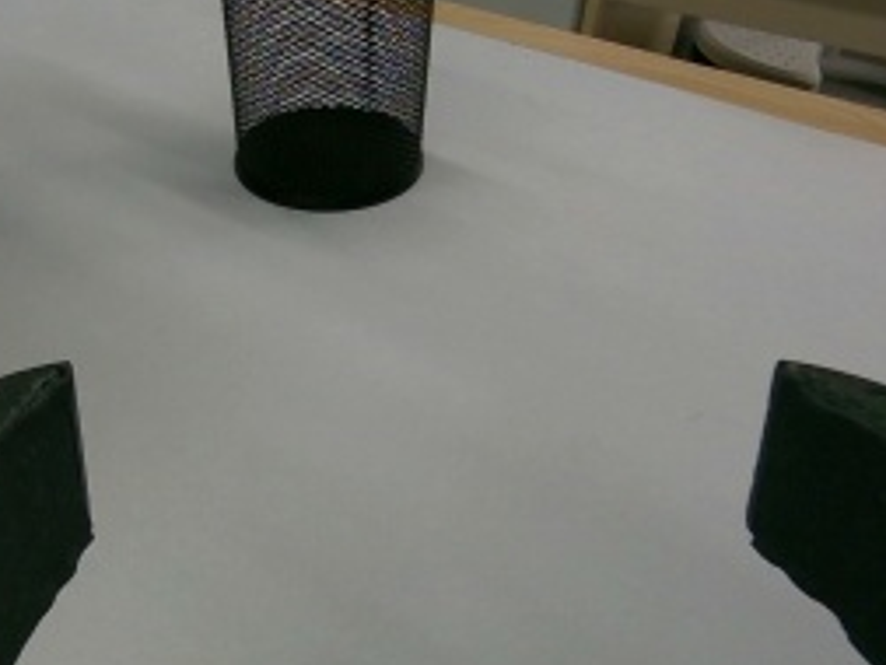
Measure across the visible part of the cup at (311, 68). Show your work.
Real size ~ 7.5 cm
Endpoints: (229, 68), (425, 68)
Size in pixels = 425 - 229 = 196 px
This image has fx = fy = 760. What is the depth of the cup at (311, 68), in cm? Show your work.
Distance from the camera = focal length * real size / size in pixels = 760 * 7.5 / 196 = 29.1 cm
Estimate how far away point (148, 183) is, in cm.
32.5
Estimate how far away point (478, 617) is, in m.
0.18
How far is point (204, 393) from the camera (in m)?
0.23
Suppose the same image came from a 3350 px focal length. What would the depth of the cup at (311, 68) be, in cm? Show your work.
Distance from the camera = focal length * real size / size in pixels = 3350 * 7.5 / 196 = 128.2 cm
